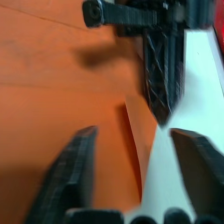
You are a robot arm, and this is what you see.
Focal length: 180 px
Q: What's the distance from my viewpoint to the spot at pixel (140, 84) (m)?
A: 0.16
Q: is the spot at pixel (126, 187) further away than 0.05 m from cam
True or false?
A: true
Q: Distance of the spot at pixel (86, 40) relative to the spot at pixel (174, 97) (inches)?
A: 3
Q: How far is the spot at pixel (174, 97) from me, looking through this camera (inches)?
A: 6
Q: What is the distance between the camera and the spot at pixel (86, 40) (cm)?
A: 14
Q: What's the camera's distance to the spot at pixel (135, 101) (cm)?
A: 15
